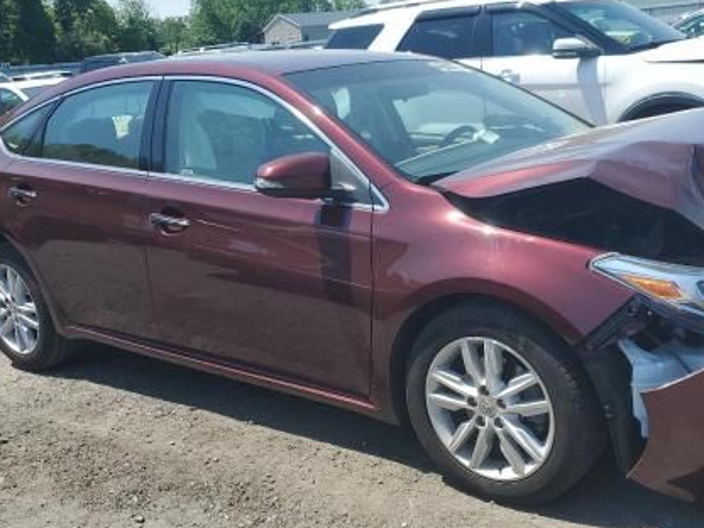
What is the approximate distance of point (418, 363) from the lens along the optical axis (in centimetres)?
356

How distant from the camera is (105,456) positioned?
436cm

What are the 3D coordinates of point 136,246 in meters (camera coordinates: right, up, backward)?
(-1.02, 0.08, -4.53)

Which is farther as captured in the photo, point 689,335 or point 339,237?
point 339,237

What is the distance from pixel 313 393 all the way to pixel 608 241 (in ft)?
4.73

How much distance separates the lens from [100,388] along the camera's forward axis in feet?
17.2

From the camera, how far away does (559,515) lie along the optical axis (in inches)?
133

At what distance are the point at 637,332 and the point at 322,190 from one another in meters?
1.37

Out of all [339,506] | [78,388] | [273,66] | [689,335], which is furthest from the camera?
[78,388]

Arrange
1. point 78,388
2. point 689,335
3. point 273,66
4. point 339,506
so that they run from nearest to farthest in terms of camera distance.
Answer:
point 689,335, point 339,506, point 273,66, point 78,388

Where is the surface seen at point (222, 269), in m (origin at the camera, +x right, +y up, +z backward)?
(-0.57, -0.03, -4.16)

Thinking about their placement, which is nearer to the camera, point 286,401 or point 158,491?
point 158,491

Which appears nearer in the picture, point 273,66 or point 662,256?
point 662,256

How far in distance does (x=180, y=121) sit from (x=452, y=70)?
1.43m

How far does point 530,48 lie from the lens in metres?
8.81

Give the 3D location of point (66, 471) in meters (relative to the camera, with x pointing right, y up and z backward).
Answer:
(-1.28, -0.94, -4.25)

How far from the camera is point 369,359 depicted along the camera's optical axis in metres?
3.74

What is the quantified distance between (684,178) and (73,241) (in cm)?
307

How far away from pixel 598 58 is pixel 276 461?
558 centimetres

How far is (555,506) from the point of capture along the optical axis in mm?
3433

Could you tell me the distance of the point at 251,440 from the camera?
4.33m

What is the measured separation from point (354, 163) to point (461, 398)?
1052 millimetres

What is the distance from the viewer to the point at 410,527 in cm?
344
